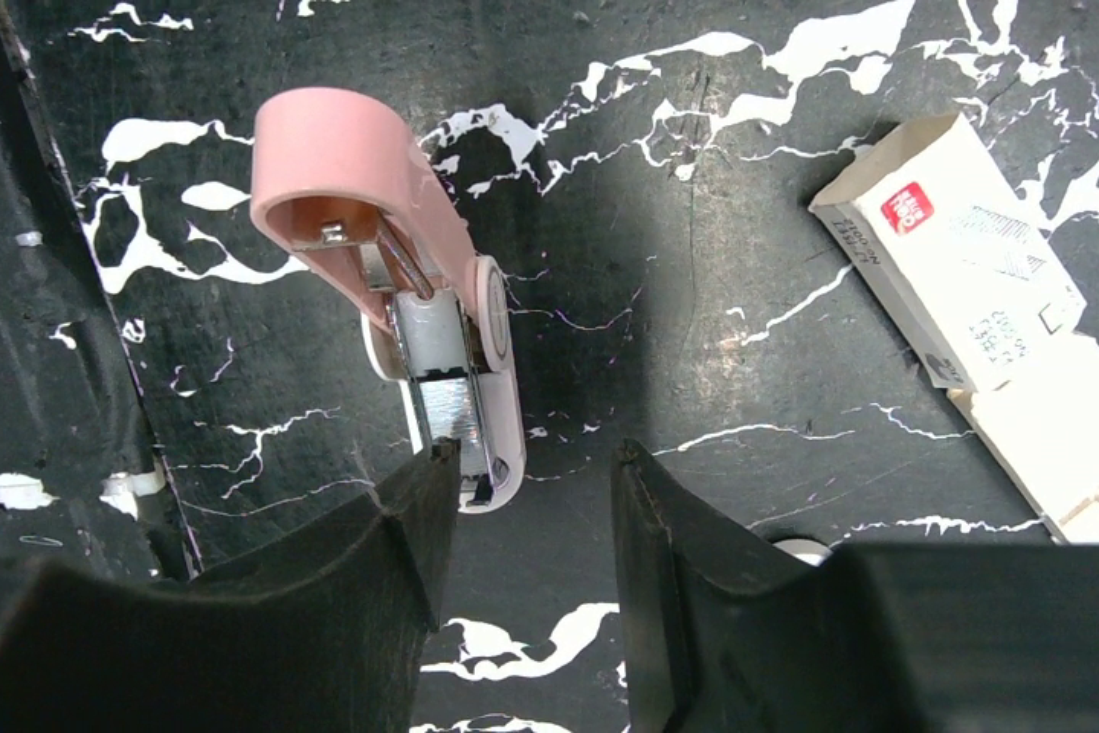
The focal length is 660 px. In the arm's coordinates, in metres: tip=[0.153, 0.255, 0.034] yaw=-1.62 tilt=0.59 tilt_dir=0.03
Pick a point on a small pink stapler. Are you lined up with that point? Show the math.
Small pink stapler: pixel (351, 206)
Spot straight below the gripper: (538, 416)
Gap right in the picture ≈ -0.023 m
Gap up in the picture ≈ 0.056 m
Picture right, in the arm's axes = (cos(yaw), sin(yaw)) = (cos(-1.62), sin(-1.62)) = (-0.049, -0.999)
Picture up, in the arm's axes = (-sin(yaw), cos(yaw)) = (0.999, -0.049)
Move = gap right × picture right + gap up × picture up = -0.023 × (-0.049, -0.999) + 0.056 × (0.999, -0.049) = (0.057, 0.020) m
Target = tip + move = (0.153, 0.255) + (0.057, 0.020) = (0.210, 0.275) m
Length of the move = √(0.057² + 0.020²) = 0.060 m
Lined up (within 0.02 m)? 0.060 ≥ 0.02, so no
